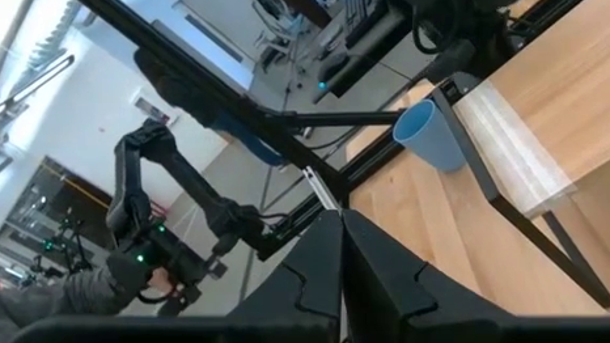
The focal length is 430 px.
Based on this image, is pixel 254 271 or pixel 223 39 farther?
pixel 223 39

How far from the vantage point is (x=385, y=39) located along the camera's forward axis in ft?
3.682

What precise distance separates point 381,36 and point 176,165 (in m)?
0.633

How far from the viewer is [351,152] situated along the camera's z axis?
940 millimetres

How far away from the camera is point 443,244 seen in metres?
0.584

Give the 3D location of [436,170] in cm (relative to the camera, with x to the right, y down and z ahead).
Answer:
(21.5, -0.2, 69.3)

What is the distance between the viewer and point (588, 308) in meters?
0.392

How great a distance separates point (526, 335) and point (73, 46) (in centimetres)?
569.4

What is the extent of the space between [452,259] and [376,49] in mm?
732

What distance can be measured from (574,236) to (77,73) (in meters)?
5.444

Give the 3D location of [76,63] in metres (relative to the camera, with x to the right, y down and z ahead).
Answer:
(-2.661, -1.259, 4.857)

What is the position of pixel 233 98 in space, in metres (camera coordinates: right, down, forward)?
(-0.131, -0.133, 0.772)

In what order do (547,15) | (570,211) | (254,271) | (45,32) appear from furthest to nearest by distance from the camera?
(45,32)
(254,271)
(547,15)
(570,211)

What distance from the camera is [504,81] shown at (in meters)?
0.437

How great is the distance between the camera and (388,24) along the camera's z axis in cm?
112.0

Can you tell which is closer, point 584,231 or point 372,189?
point 584,231

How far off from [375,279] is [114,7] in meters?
0.759

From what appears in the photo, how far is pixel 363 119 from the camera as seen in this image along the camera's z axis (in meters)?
0.782

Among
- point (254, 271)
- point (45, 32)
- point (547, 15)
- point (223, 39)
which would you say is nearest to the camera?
point (547, 15)

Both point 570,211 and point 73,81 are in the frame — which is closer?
point 570,211

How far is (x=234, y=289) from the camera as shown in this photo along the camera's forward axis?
3058mm

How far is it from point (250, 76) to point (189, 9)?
107.2cm

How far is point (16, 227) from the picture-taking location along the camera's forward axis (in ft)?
15.670
